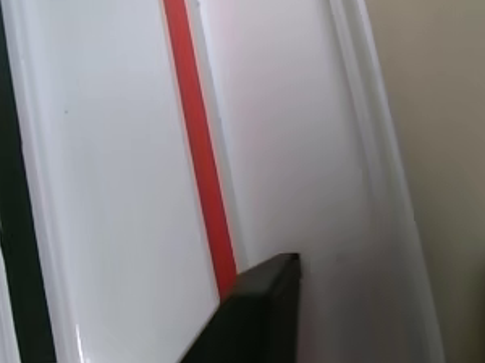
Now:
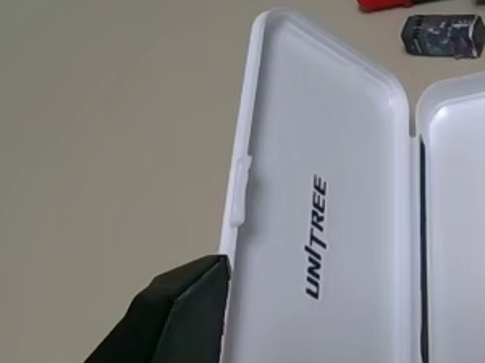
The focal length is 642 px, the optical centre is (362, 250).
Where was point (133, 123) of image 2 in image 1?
out of view
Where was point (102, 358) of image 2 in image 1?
on the gripper
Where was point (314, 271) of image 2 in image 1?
out of view
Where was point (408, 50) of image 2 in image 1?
out of view
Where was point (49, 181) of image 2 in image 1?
out of view
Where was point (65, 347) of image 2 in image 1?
out of view
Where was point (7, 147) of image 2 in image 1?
out of view
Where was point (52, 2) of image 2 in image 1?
out of view
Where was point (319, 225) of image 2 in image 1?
out of view
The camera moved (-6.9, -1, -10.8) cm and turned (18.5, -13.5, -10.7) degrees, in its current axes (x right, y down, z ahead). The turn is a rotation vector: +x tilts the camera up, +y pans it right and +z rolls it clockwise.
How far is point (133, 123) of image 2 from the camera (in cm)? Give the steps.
Same point in image 1: out of view, so can't triangulate
Depth by eye: about 39.1 cm
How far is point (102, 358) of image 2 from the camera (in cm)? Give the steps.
Same point in image 1: it moves with the camera, so can't triangulate
Depth by eye: about 8.8 cm
